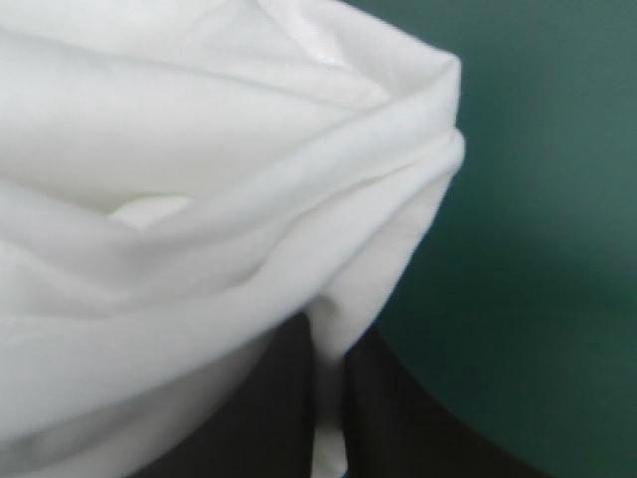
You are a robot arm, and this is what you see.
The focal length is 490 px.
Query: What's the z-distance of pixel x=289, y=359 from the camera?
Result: approximately 3.7 in
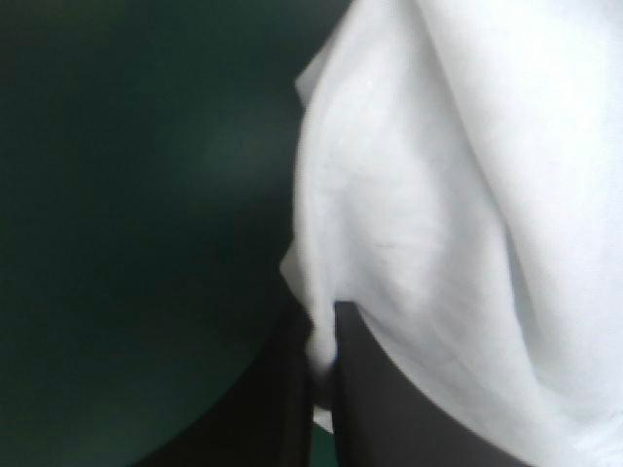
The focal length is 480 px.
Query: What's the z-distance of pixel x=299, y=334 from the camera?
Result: approximately 3.9 in
